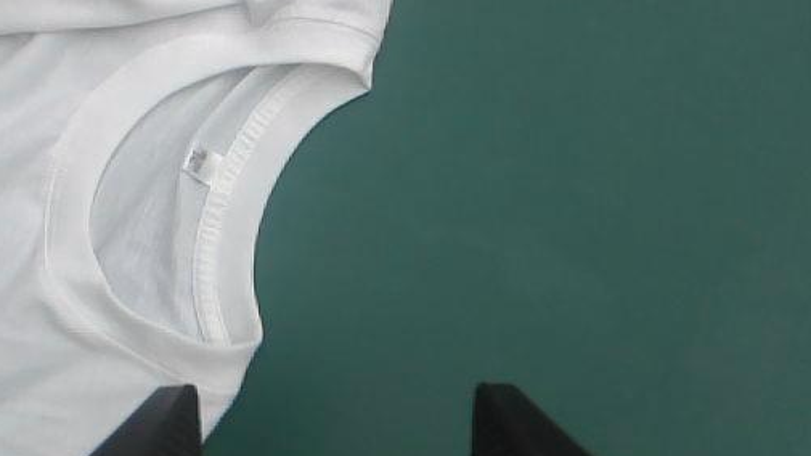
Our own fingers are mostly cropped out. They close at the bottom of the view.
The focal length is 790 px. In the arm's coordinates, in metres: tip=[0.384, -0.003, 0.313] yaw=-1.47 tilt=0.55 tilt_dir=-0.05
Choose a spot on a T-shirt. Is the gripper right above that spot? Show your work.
T-shirt: pixel (73, 77)
Going straight down, the gripper lands at: (269, 396)
Gap right in the picture ~ -0.096 m
Gap up in the picture ~ 0.144 m
Picture right, in the arm's axes = (cos(yaw), sin(yaw)) = (cos(-1.47), sin(-1.47)) = (0.101, -0.995)
Picture up, in the arm's axes = (-sin(yaw), cos(yaw)) = (0.995, 0.101)
Move = gap right * picture right + gap up * picture up = -0.096 * (0.101, -0.995) + 0.144 * (0.995, 0.101) = (0.134, 0.110) m
Target = tip + move = (0.384, -0.003) + (0.134, 0.110) = (0.518, 0.107) m
Length of the move = sqrt(0.134**2 + 0.110**2) = 0.173 m
Lined up (within 0.02 m)? 0.173 >= 0.02, so no
